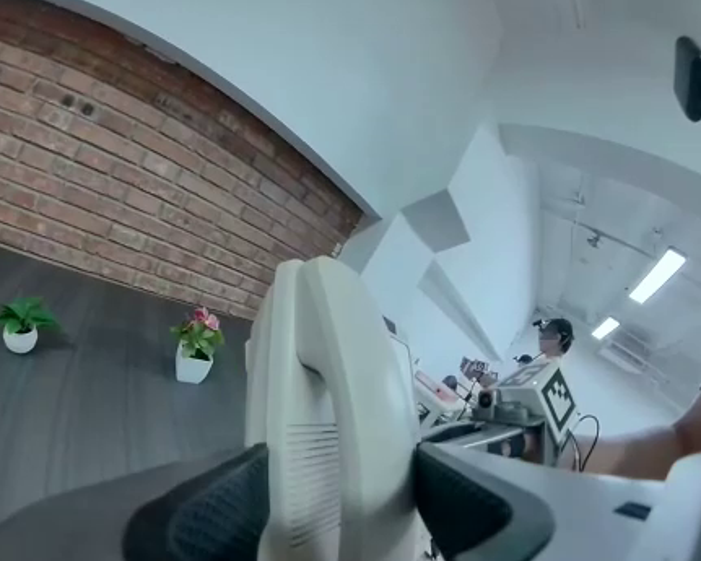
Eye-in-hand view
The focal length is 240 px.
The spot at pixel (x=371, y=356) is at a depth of 3.3 in.
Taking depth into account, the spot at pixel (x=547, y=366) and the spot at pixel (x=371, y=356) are 9.9 in apart.
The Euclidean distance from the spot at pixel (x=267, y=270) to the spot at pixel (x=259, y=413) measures 36.6 in.
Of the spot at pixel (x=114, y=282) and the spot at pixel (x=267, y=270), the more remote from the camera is the spot at pixel (x=267, y=270).
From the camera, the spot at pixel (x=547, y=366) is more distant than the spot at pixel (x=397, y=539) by 6.3 in.
